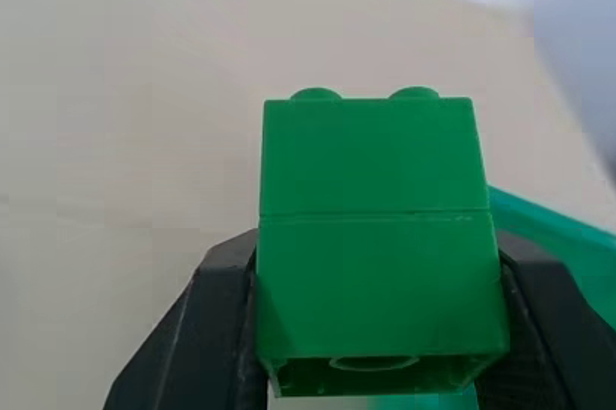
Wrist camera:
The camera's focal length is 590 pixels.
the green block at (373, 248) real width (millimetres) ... 31
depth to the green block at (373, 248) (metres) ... 0.077
